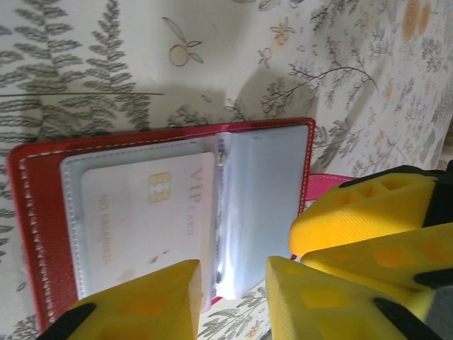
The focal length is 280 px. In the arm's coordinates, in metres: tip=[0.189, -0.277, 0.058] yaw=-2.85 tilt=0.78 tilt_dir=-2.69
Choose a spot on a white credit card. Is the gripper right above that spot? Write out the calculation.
White credit card: pixel (148, 209)
Spot straight below the gripper: (177, 233)
Error right in the picture ~ -0.011 m
Error up in the picture ~ 0.016 m
Picture right, in the arm's axes = (cos(yaw), sin(yaw)) = (cos(-2.85), sin(-2.85)) = (-0.958, -0.287)
Picture up, in the arm's axes = (-sin(yaw), cos(yaw)) = (0.287, -0.958)
Move = error right * picture right + error up * picture up = -0.011 * (-0.958, -0.287) + 0.016 * (0.287, -0.958) = (0.015, -0.012) m
New position = tip + move = (0.189, -0.277) + (0.015, -0.012) = (0.204, -0.289) m
Distance to move = sqrt(0.015**2 + (-0.012)**2) = 0.019 m
Lined up (within 0.02 m)? 0.019 < 0.02, so yes
